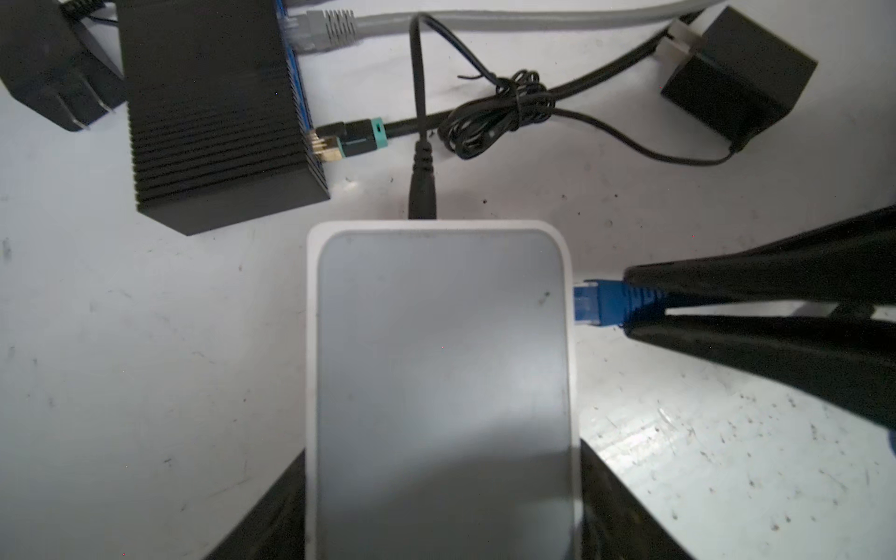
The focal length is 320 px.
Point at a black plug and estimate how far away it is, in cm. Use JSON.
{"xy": [424, 195], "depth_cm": 9.6}
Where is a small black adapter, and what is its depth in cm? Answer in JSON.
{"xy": [742, 74], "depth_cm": 14.5}
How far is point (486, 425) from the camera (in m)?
0.078
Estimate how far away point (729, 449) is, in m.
0.137
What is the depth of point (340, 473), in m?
0.075
